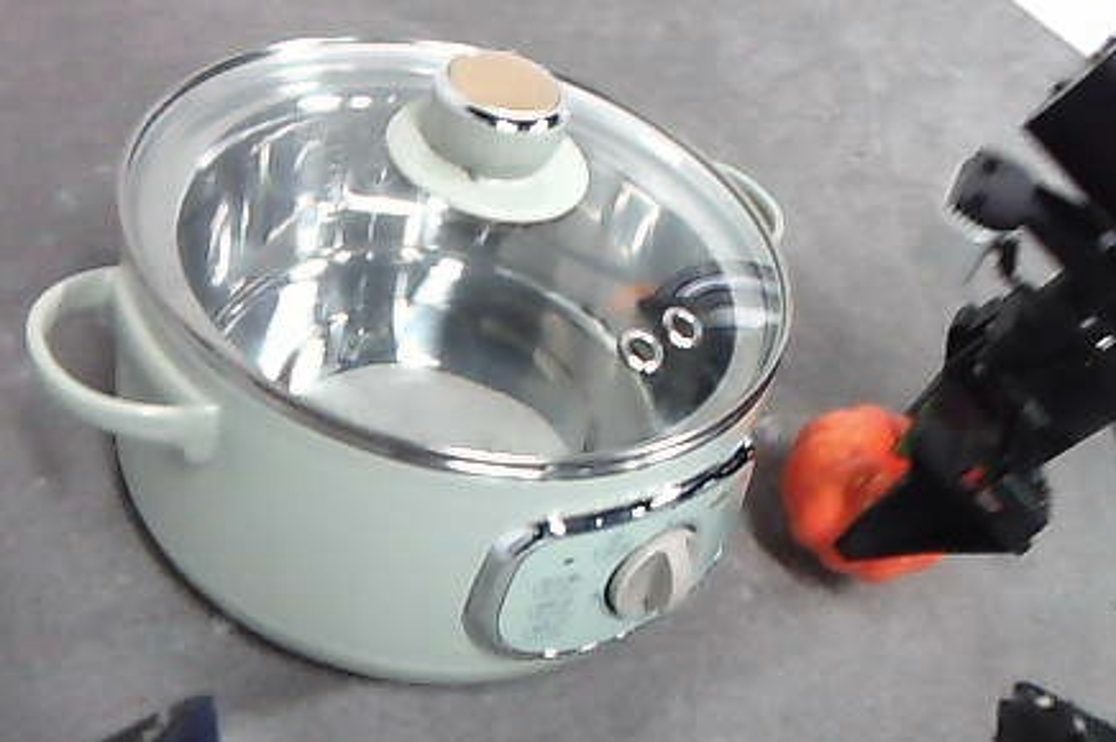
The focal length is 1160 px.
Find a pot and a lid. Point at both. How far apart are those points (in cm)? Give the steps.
Pot: pixel (449, 326), depth: about 53.5 cm
Lid: pixel (584, 310), depth: about 51.1 cm
Offset in the image plane: about 6.3 cm
Depth offset = 53.5 - 51.1 = 2.4 cm
Straight-line distance = sqrt(offset in the image plane^2 + depth offset^2) = sqrt(6.3^2 + 2.4^2) = 6.7 cm
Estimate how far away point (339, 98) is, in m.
0.466
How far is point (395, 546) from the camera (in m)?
0.371
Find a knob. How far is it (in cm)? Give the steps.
Pixel: (653, 579)
Edge pixels: (617, 614), (693, 538)
Span in the image = sqrt((693 - 617)^2 + (614 - 538)^2) = 107 px
Actual span: about 3.8 cm
Distance from the camera = focal length * actual span / span in the image = 1160 * 3.8 / 107 = 41.2 cm
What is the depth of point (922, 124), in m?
0.893
